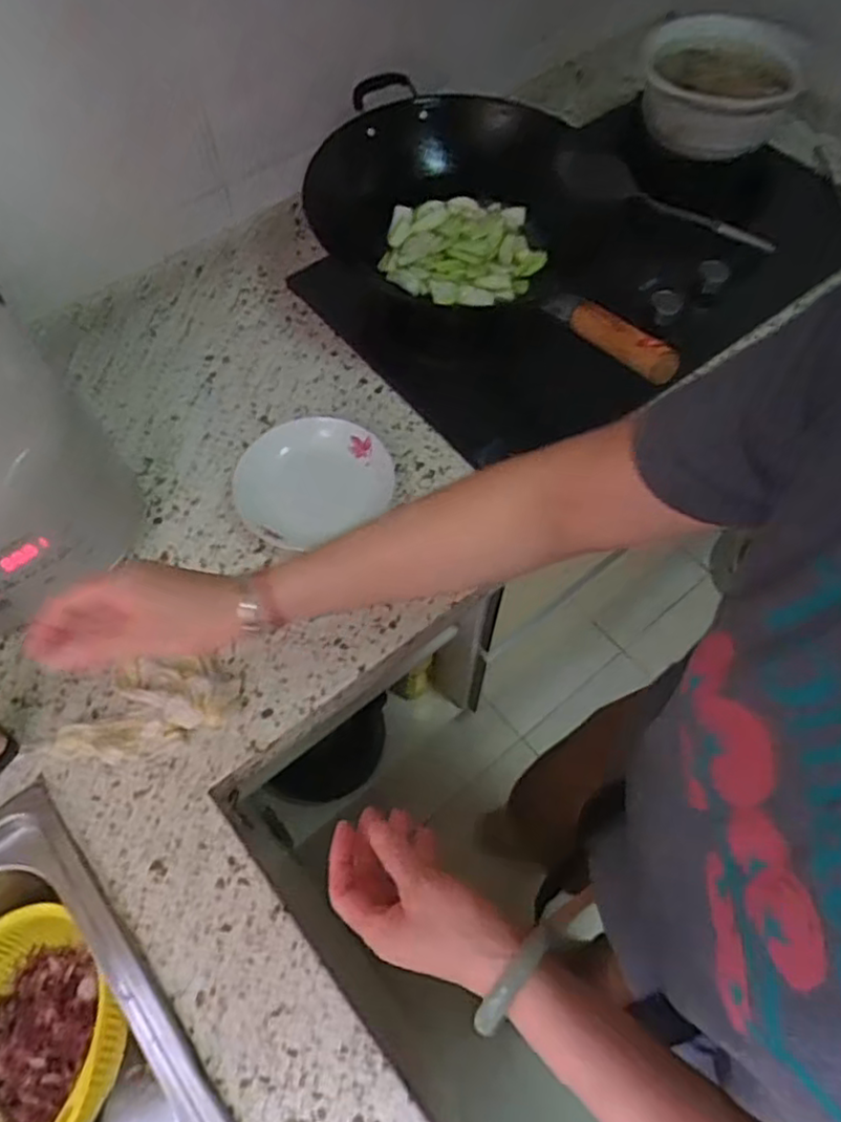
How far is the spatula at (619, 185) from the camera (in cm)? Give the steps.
Edge pixels: (559, 180), (772, 243)
True span ≈ 26.8 cm
Apparent span = sqrt((772 - 559)^2 + (243 - 180)^2) = 222 px
Focal length ≈ 720 px
Depth = focal length * true span / apparent span = 720 * 26.8 / 222 = 86.9 cm
